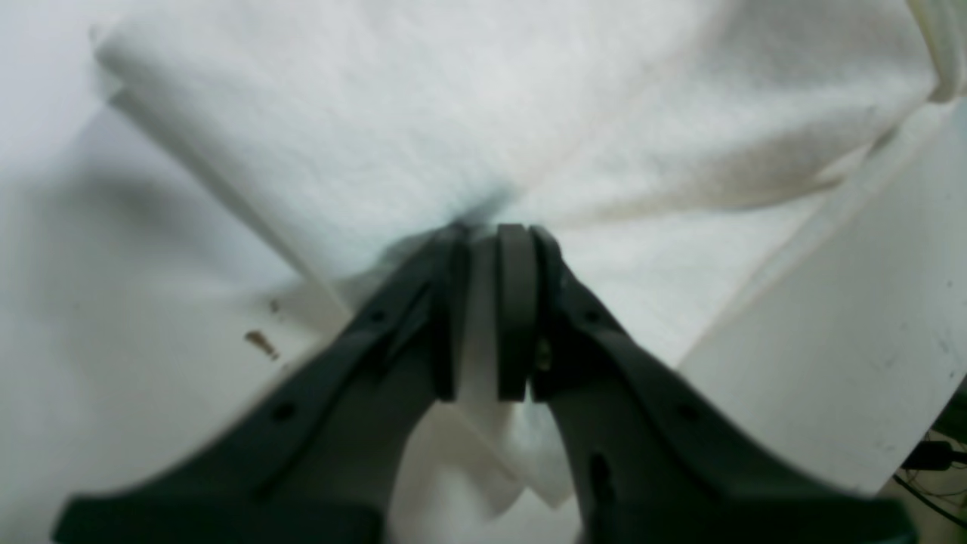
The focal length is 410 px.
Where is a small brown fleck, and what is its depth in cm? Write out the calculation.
Position in the image: (257, 338)
Edge pixels: (248, 332), (278, 354)
Size in the image = √((278 - 248)² + (354 - 332)²) = 37 px
Actual size ≈ 1.0 cm
Depth = focal length · actual size / size in the image = 410 · 1.0 / 37 = 11.1 cm
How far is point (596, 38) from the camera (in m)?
0.124
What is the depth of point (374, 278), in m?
0.110
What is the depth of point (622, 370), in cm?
6.7
